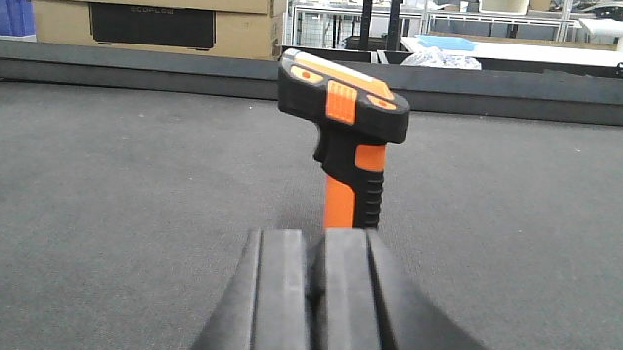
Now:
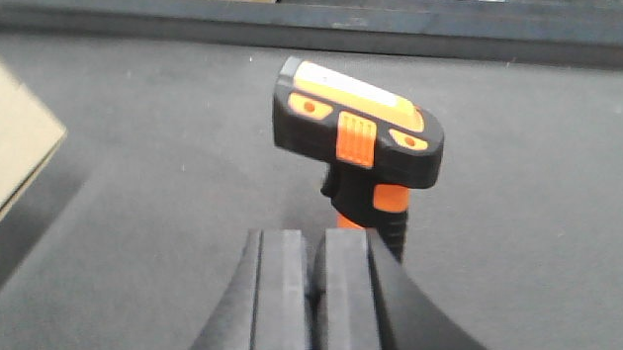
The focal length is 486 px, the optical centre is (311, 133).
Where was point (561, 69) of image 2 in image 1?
[528, 121]
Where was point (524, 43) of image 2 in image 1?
[494, 99]
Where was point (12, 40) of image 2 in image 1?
[35, 88]
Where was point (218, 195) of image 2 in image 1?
[221, 197]
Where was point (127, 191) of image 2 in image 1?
[140, 193]
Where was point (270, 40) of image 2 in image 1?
[268, 93]
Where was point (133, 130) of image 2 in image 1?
[145, 152]
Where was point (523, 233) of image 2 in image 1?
[489, 230]
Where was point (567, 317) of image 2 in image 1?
[525, 285]
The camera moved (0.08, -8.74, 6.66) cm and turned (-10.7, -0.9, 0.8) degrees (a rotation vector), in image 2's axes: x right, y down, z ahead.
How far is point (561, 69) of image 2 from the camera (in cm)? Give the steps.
Match in image 1: (528, 121)
Lens distortion: small
Without the rotation = (528, 121) rotated by (10.7, 0.9, -0.8) degrees = (542, 25)
Disparity in y = 25 - 69 = -44 px
Pixels from centre = 25 - 133 = -108 px
Depth = (focal length * move down - pixels from centre * move ahead) / disparity = (486 * (-8.74) - (-108) * 6.66) / (-44) = (-4247.64 - (-719.28)) / (-44) = -3528.36 / (-44) = 80.2 cm
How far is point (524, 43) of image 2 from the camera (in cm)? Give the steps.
Match in image 1: (494, 99)
Lens distortion: small
Without the rotation = (494, 99) rotated by (10.7, 0.9, -0.8) degrees = (508, 2)
Disparity in y = 2 - 43 = -41 px
Pixels from centre = 2 - 133 = -131 px
Depth = (focal length * move down - pixels from centre * move ahead) / disparity = (486 * (-8.74) - (-131) * 6.66) / (-41) = (-4247.64 - (-872.46)) / (-41) = -3375.18 / (-41) = 82.3 cm
